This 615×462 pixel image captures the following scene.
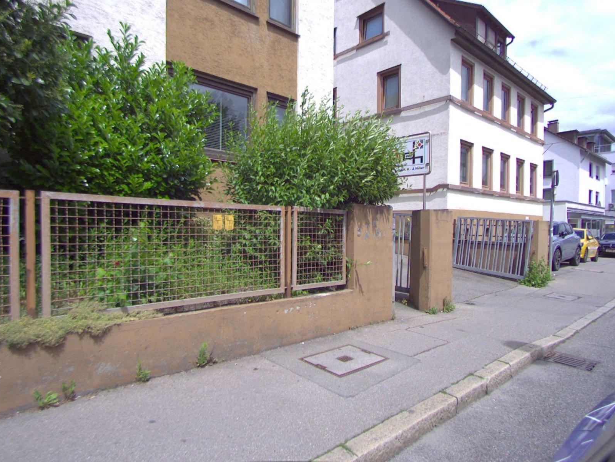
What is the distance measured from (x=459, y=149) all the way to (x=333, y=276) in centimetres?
999

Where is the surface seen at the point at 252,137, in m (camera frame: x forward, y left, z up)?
(5.01, 0.73, 1.19)

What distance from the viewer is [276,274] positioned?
14.5ft

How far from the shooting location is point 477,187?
14303 millimetres

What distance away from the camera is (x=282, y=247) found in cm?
431

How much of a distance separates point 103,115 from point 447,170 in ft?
37.2

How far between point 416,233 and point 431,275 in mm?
852

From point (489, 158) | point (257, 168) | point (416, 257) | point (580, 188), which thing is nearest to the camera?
point (257, 168)

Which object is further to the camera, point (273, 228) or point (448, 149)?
point (448, 149)

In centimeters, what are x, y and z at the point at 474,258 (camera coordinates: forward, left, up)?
(1214, -520, -84)

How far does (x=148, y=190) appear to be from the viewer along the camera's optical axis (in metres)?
4.22

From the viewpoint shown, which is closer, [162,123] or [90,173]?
[90,173]

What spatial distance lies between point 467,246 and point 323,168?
28.6 ft

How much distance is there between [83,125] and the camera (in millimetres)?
3902

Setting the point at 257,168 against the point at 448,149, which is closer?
the point at 257,168

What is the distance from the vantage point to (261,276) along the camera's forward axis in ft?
16.5

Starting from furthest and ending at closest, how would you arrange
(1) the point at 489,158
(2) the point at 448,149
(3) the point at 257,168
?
(1) the point at 489,158 > (2) the point at 448,149 > (3) the point at 257,168

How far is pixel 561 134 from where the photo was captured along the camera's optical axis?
124 feet

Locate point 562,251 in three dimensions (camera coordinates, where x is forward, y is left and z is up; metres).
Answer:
(12.89, -8.33, -0.63)

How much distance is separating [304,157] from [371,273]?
184 cm

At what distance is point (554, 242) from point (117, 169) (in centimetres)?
1087

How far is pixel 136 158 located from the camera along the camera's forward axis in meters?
4.14

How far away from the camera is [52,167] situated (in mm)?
3592
